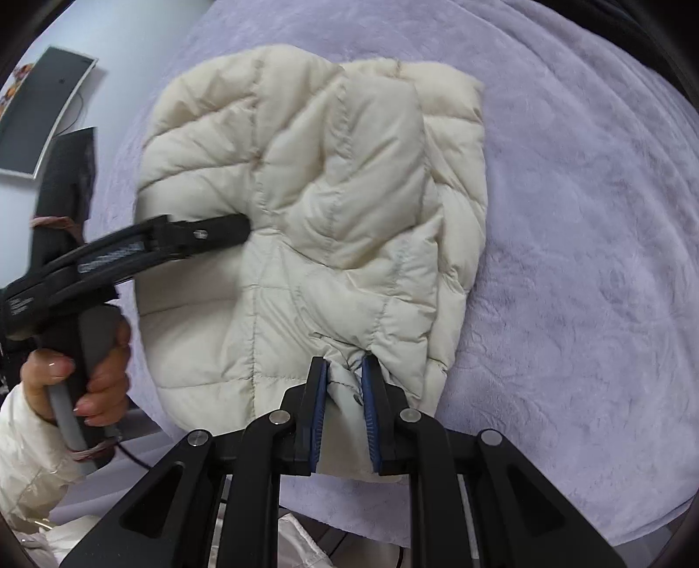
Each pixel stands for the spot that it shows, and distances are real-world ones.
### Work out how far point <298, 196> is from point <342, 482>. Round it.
Roughly 0.16m.

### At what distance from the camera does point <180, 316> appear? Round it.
Looks like 0.13m.

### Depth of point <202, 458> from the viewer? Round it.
Depth: 0.06m.

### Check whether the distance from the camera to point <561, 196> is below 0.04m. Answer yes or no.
No.

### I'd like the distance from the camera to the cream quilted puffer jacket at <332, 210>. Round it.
Somewhere near 0.10m.

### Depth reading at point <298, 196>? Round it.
The depth is 0.12m.

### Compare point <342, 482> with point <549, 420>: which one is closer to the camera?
Point <549, 420> is nearer the lens.

